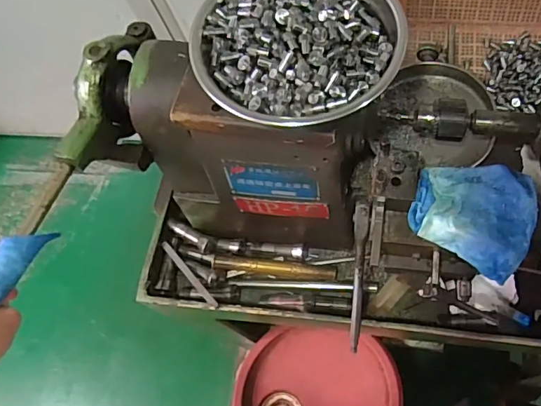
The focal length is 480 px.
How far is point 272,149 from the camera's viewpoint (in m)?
0.478

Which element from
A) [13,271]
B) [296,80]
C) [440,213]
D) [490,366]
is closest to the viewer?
[296,80]

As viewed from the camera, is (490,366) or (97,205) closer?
(490,366)

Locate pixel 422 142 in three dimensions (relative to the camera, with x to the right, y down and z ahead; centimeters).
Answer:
(17.0, -6.7, 51.8)

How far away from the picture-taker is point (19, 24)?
1.631m

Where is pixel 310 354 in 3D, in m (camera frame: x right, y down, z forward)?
(0.082, 0.286, 0.925)

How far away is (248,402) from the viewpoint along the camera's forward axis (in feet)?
2.976

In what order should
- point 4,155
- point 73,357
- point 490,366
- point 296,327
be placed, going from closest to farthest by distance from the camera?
point 296,327, point 490,366, point 73,357, point 4,155

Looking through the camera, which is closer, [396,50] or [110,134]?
[396,50]

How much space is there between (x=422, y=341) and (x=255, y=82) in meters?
0.941

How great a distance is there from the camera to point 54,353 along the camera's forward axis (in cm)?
141.0

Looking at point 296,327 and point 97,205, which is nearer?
point 296,327

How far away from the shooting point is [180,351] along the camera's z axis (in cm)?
134.7

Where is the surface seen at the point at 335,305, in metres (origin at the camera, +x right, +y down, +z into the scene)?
(0.086, 0.131, 0.621)

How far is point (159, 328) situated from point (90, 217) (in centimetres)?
41.5

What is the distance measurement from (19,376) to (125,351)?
0.262 m

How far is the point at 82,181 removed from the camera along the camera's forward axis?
154.5cm

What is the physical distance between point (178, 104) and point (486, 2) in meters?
0.514

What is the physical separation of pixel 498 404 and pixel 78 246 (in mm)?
1212

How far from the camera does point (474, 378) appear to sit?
1.099 metres

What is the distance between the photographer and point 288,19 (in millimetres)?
382

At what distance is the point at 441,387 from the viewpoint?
112.4cm

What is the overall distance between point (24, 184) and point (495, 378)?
143.5 cm
